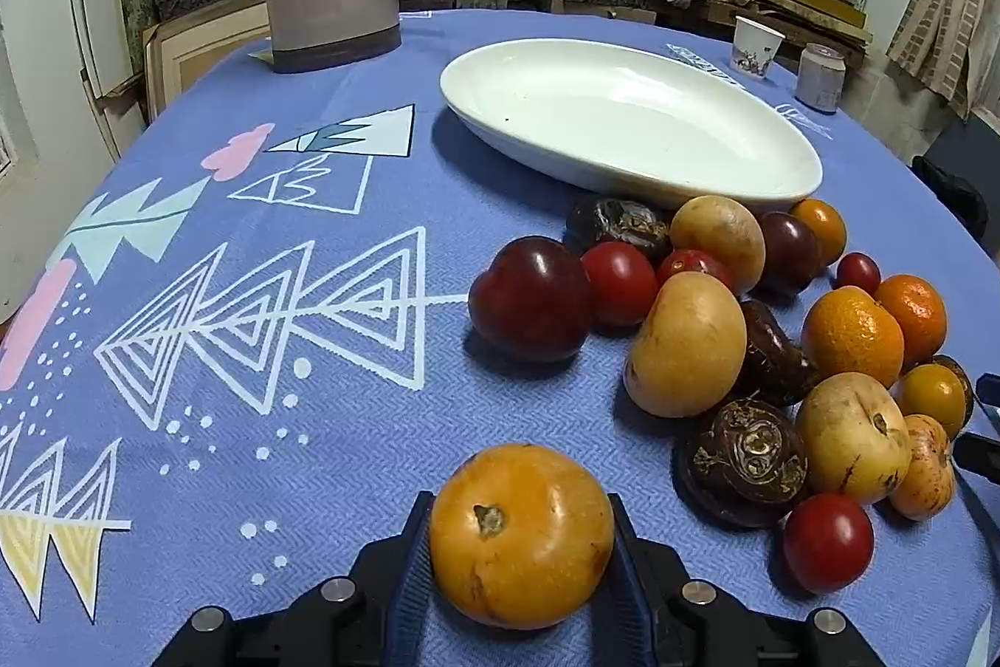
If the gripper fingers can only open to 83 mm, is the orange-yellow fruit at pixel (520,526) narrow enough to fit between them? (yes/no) yes
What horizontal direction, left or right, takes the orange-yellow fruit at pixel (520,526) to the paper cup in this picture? right
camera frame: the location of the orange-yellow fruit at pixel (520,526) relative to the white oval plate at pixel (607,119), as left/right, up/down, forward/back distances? left 60 mm, down 215 mm, back 178 mm
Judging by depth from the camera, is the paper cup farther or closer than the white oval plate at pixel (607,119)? farther
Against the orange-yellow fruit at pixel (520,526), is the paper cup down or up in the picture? up
